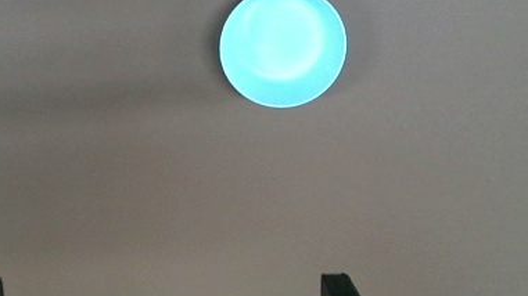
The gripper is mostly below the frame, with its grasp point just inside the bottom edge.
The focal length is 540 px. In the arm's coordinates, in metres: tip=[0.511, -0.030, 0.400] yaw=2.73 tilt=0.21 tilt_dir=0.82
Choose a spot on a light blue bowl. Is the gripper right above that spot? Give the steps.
Light blue bowl: pixel (283, 38)
Going straight down, the gripper lands at: (212, 23)
Offset right in the picture ~ 0.072 m
Offset up in the picture ~ -0.015 m
Picture right, in the arm's axes = (cos(yaw), sin(yaw)) = (cos(2.73), sin(2.73)) = (-0.916, 0.400)
Picture up, in the arm's axes = (-sin(yaw), cos(yaw)) = (-0.400, -0.916)
Move = offset right * picture right + offset up * picture up = 0.072 * (-0.916, 0.400) + (-0.015) * (-0.400, -0.916) = (-0.060, 0.043) m
New position = tip + move = (0.511, -0.030) + (-0.060, 0.043) = (0.451, 0.013) m
Distance to move = sqrt((-0.060)**2 + 0.043**2) = 0.074 m
Lined up (within 0.02 m)? 0.074 >= 0.02, so no
